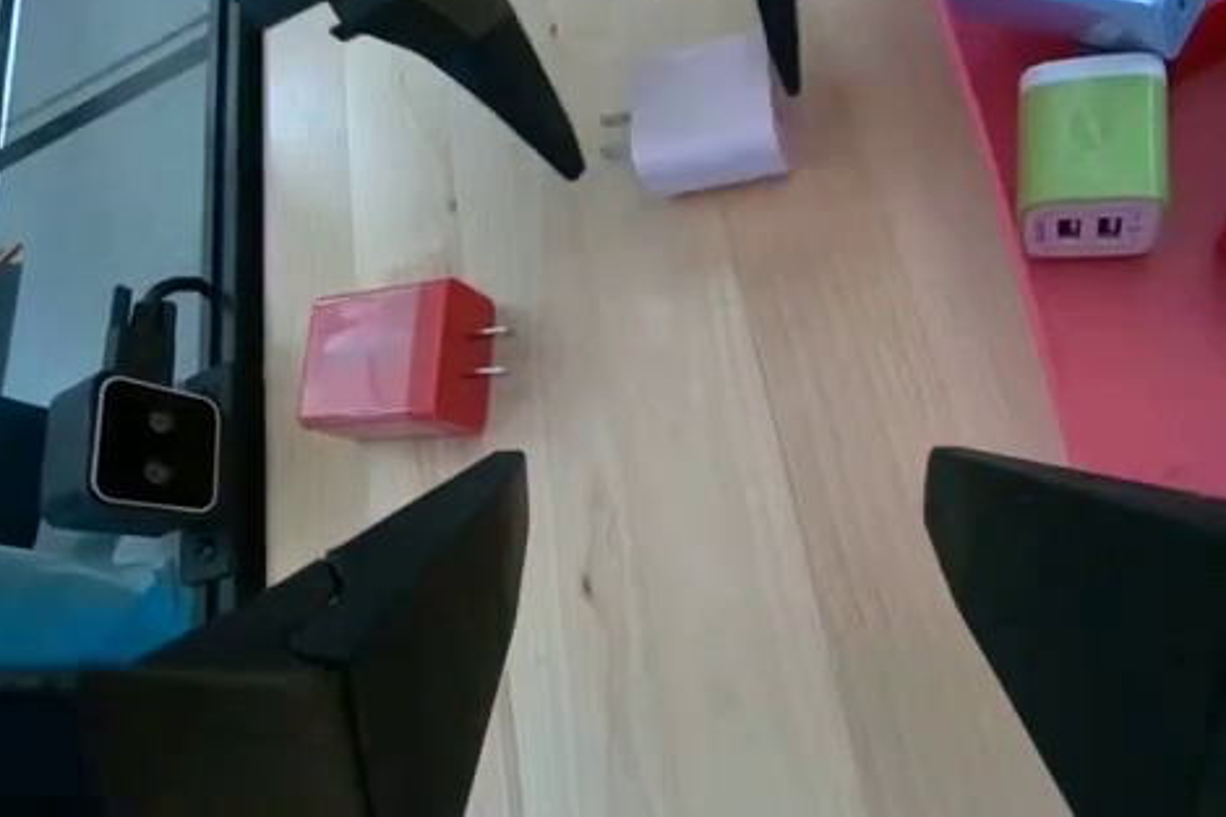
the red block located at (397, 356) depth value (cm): 26.4
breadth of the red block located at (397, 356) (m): 0.061
